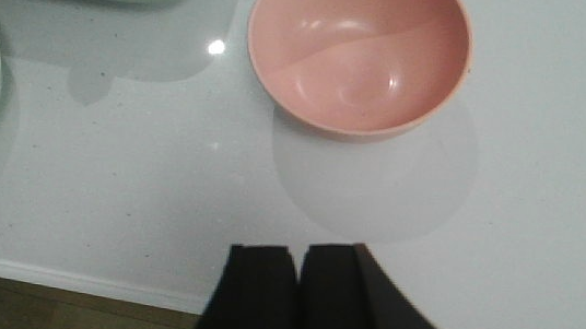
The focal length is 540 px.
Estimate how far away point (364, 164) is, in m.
0.354
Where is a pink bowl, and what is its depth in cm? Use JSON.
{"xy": [361, 40], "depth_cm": 36.6}
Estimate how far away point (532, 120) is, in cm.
36.5
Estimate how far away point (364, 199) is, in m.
0.345
